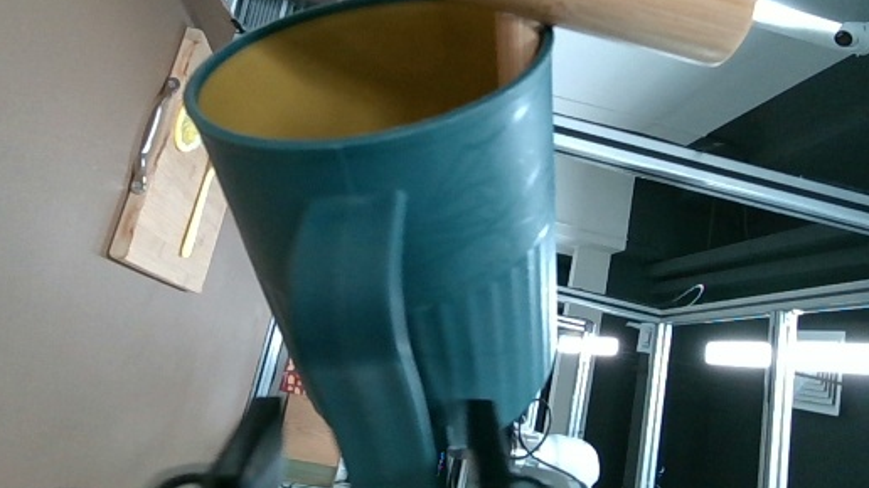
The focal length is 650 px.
Query: Quick question, how long is the cup? Answer in inches. Tell me briefly.
Result: Maybe 4.5 inches.
Query: Do you know how wide the cup is? Answer in inches. Answer in a sentence.
Result: I'd put it at 2.5 inches.
Query: Guess how far the cup is from the lens. Answer in inches. Answer in a sentence.
Result: It's 4.4 inches away.
Query: How long would a straight line from the handle at (x=349, y=344) to the cup at (x=386, y=175) be? Answer in inches. Tell me briefly.
Result: Best guess: 1.2 inches.
